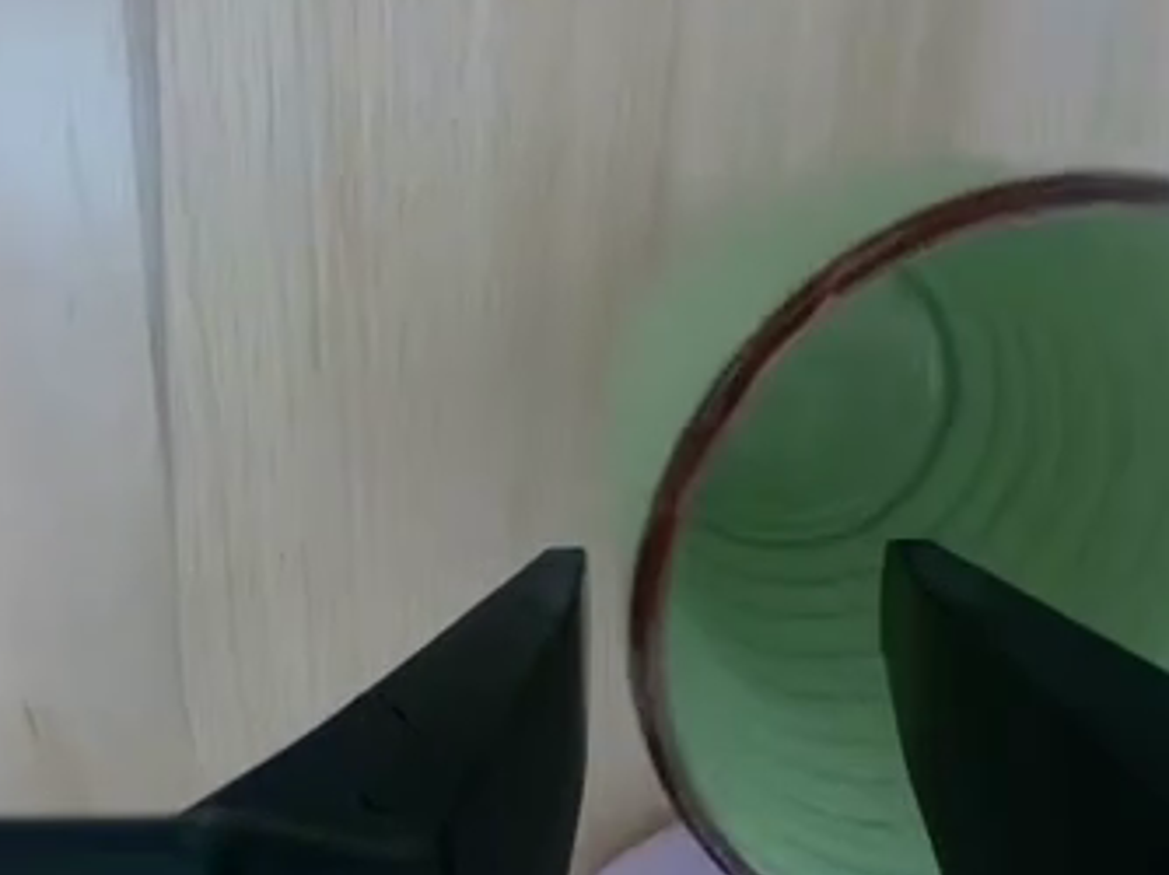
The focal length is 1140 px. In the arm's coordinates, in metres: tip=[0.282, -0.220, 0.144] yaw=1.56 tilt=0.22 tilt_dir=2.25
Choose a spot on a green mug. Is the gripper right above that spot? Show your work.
Green mug: pixel (845, 390)
Where the gripper would land: (587, 381)
Offset right in the image ≈ 0.047 m
Offset up in the image ≈ -0.001 m
Image right, in the arm's axes = (cos(yaw), sin(yaw)) = (cos(1.56), sin(1.56)) = (0.011, 1.000)
Image up, in the arm's axes = (-sin(yaw), cos(yaw)) = (-1.000, 0.011)
Move = offset right × image right + offset up × image up = 0.047 × (0.011, 1.000) + (-0.001) × (-1.000, 0.011) = (0.002, 0.047) m
New position = tip + move = (0.282, -0.220) + (0.002, 0.047) = (0.284, -0.173) m
Length of the move = √(0.002² + 0.047²) = 0.047 m
Lined up (within 0.02 m)? 0.047 ≥ 0.02, so no
